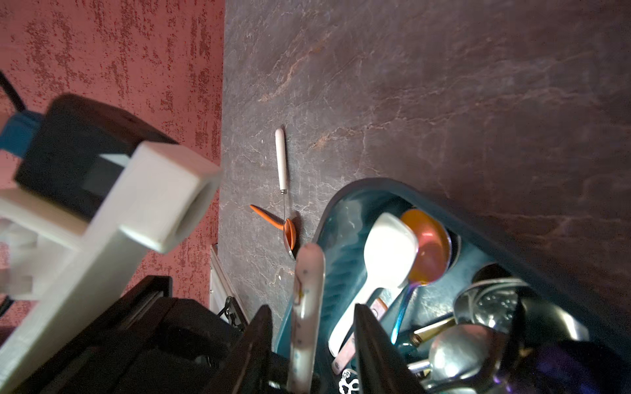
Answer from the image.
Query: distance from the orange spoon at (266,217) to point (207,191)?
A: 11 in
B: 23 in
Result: A
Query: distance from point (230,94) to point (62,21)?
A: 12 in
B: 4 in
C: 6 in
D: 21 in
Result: A
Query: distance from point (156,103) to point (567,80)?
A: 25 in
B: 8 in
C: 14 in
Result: A
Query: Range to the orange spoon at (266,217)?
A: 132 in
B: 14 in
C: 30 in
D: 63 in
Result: B
